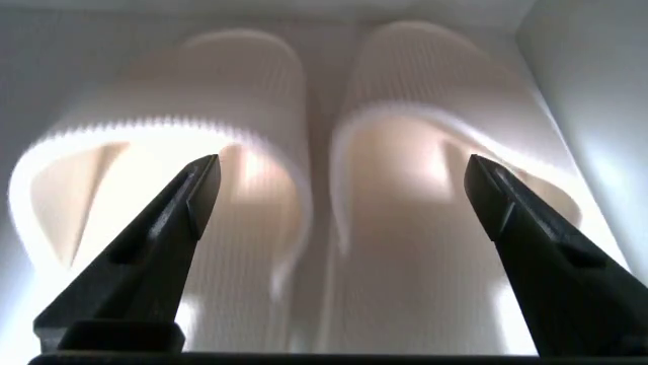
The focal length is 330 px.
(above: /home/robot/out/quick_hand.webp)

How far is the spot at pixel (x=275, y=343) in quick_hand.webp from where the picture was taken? Around 15.9 cm.
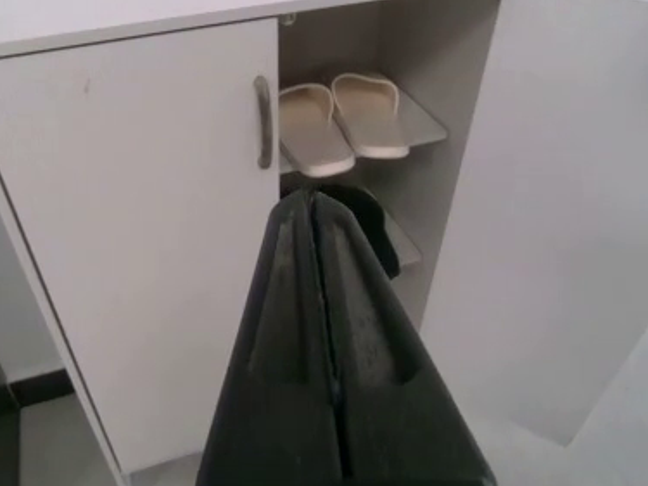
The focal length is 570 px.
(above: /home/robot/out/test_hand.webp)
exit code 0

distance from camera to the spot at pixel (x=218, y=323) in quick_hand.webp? Around 15.7 cm.
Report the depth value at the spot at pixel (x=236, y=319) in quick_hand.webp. Around 16.0 cm.
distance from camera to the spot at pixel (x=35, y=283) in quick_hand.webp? Around 17.1 cm.
